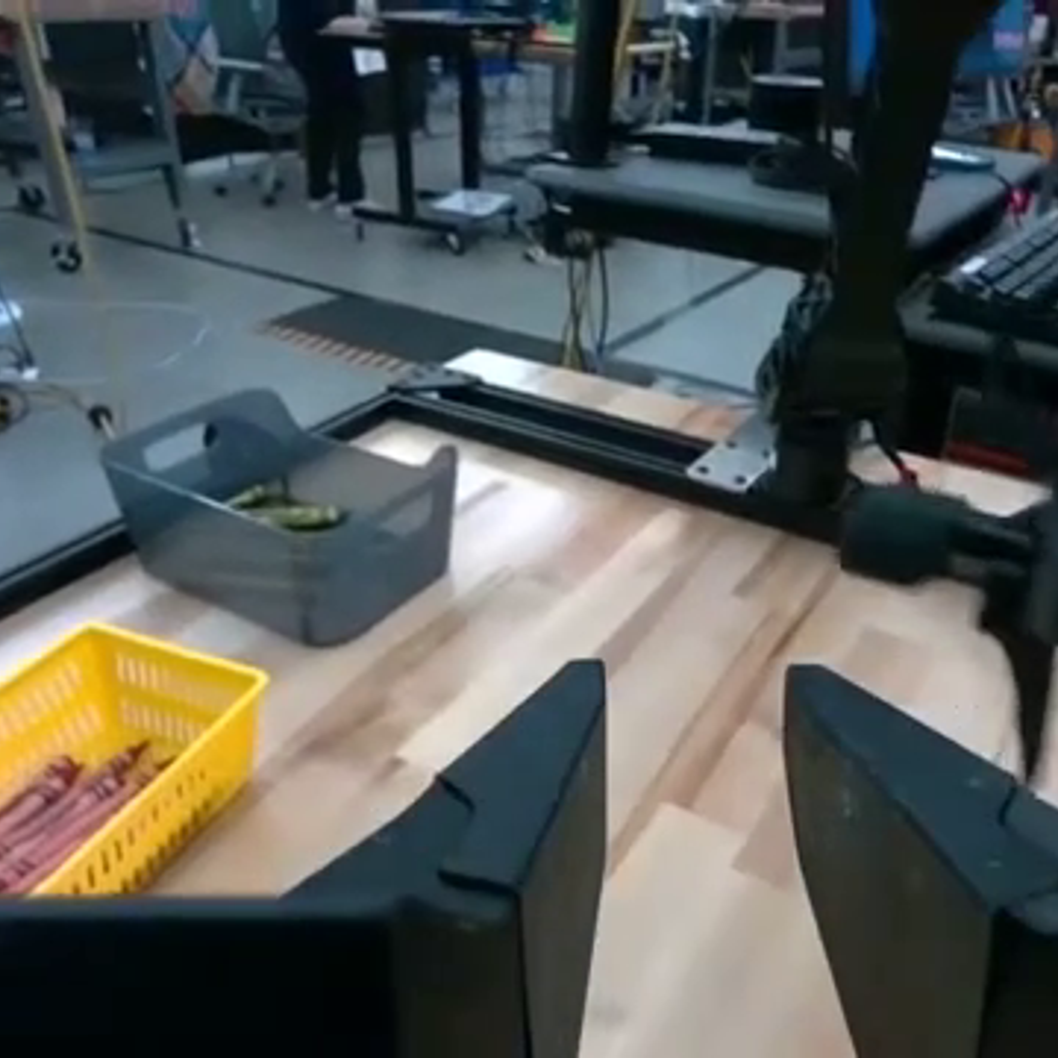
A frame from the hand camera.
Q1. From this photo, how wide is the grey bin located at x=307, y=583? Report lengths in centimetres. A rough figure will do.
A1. Around 21 centimetres

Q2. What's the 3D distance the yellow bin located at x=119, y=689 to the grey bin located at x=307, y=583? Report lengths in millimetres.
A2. Around 107 millimetres

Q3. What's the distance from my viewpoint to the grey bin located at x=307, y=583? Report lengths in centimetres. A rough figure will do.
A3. Around 53 centimetres

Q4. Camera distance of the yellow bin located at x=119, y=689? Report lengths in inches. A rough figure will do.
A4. Around 19 inches

